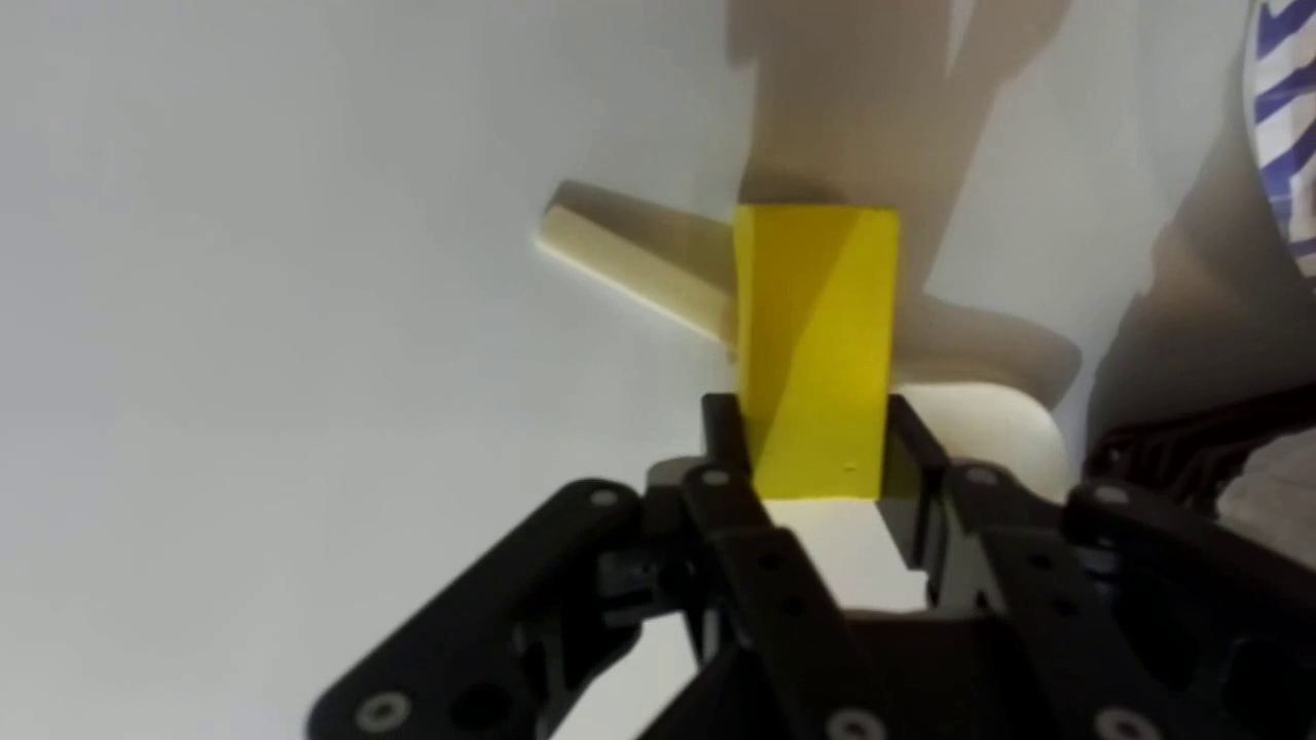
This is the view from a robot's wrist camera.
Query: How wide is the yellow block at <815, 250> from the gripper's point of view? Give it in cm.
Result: 3.2 cm
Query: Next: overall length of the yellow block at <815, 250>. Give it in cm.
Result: 6.1 cm
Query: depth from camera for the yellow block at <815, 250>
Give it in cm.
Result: 15.6 cm
